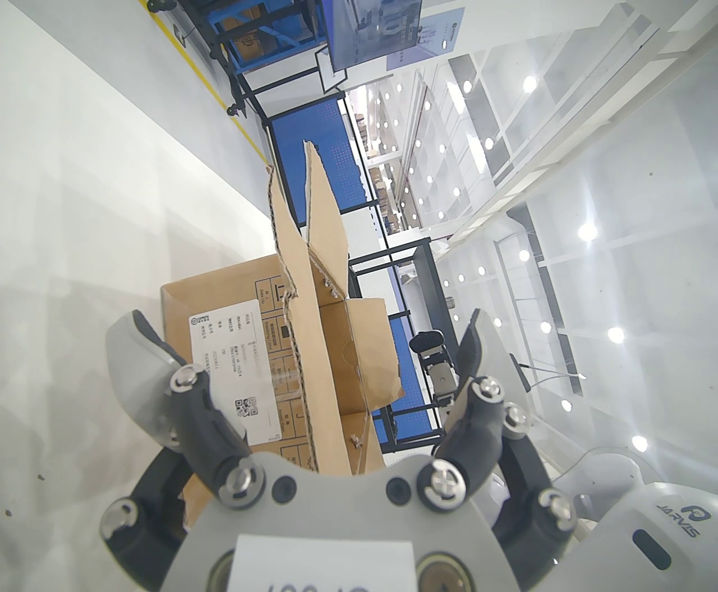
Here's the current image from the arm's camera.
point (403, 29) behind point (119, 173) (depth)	6 feet
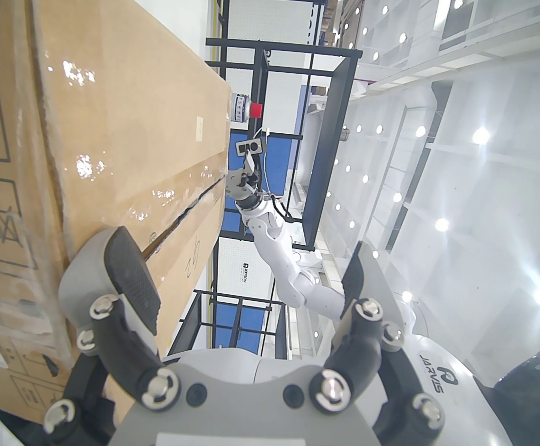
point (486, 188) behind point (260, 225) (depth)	10 feet
